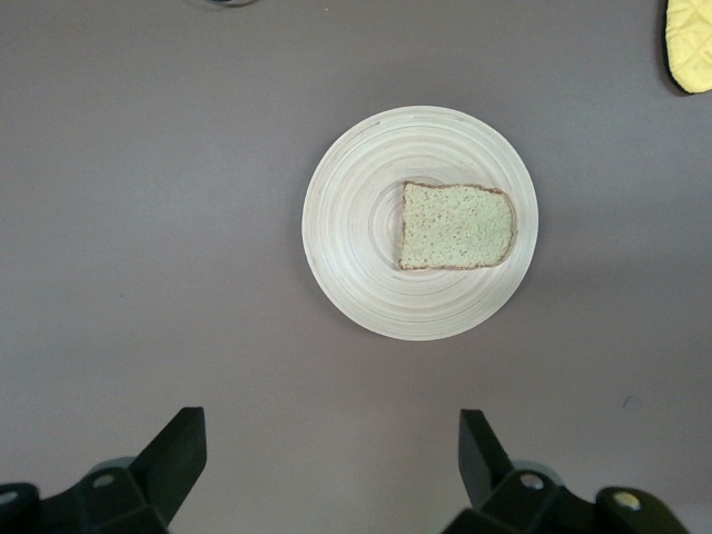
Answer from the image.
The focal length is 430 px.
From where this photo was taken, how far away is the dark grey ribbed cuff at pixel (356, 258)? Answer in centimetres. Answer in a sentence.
I don't see a dark grey ribbed cuff.

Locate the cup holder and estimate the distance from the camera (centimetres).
I can't find the cup holder in this picture.

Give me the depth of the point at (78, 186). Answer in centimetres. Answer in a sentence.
The point at (78, 186) appears at a camera distance of 60.7 centimeters.

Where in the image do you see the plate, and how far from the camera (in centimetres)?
(356, 250), 58.7 centimeters

